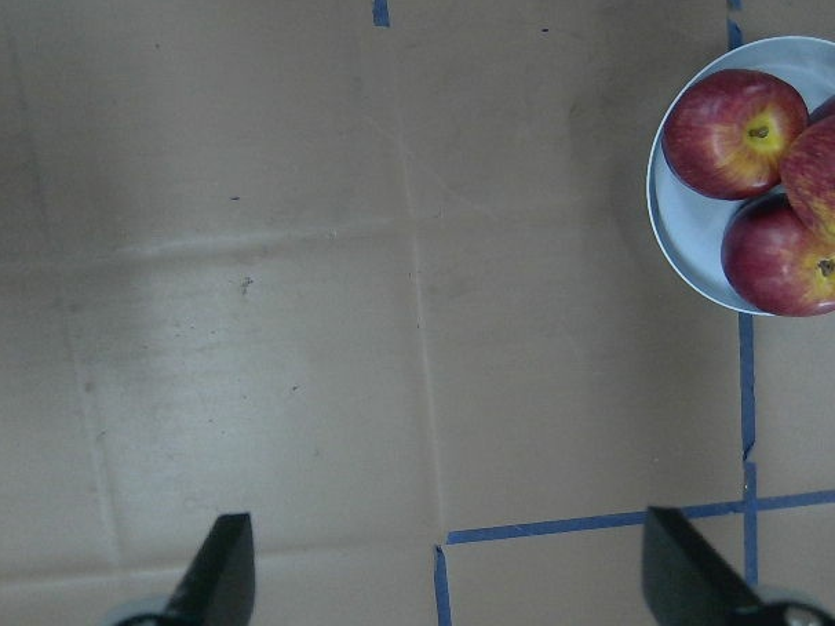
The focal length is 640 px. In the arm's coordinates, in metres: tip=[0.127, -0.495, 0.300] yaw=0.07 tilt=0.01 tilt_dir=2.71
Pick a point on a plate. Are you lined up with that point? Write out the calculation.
Plate: at (678, 233)
Where the gripper would land: (420, 339)
Gap right in the picture ≈ 0.180 m
Gap up in the picture ≈ 0.074 m
Picture right, in the arm's axes = (cos(yaw), sin(yaw)) = (cos(0.07), sin(0.07)) = (0.998, 0.070)
Picture up, in the arm's axes = (-sin(yaw), cos(yaw)) = (-0.070, 0.998)
Move = gap right * picture right + gap up * picture up = 0.180 * (0.998, 0.070) + 0.074 * (-0.070, 0.998) = (0.174, 0.086) m
New position = tip + move = (0.127, -0.495) + (0.174, 0.086) = (0.301, -0.409) m
Distance to move = sqrt(0.174^2 + 0.086^2) = 0.194 m
Lined up (within 0.02 m)? 0.194 >= 0.02, so no
